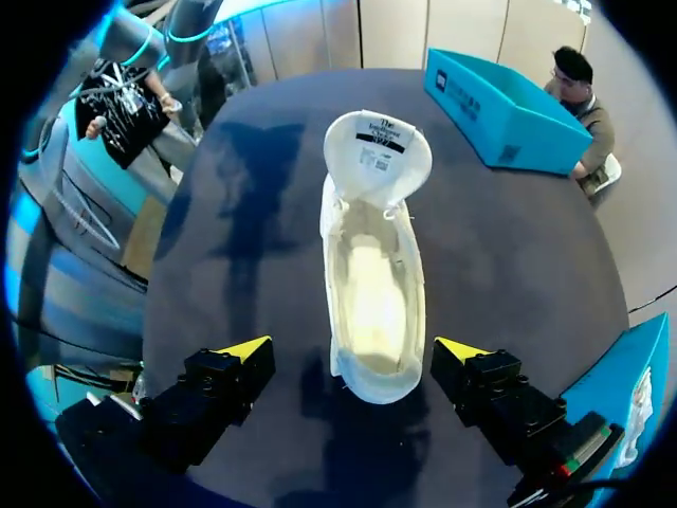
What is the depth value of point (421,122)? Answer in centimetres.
Approximately 39.4 centimetres.
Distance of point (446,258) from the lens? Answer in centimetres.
The depth is 26.5 centimetres.
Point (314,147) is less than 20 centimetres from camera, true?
no
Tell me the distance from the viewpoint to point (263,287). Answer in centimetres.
I'd estimate 26.3 centimetres.
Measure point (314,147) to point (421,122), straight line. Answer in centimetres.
approx 23.5 centimetres
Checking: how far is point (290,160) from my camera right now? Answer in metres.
The depth is 0.358 metres.
